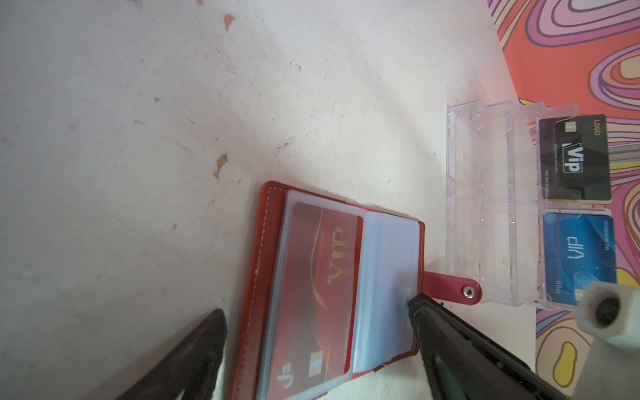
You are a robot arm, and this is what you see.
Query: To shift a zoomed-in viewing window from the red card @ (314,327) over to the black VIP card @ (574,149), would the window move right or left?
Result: right
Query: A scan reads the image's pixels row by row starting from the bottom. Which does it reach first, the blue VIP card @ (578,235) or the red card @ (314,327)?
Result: the red card
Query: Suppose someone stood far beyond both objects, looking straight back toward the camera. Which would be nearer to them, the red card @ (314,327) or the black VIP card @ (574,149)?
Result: the black VIP card
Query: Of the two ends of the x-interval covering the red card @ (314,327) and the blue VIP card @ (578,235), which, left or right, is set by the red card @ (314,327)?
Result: left
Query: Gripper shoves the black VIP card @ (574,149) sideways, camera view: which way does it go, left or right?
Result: right
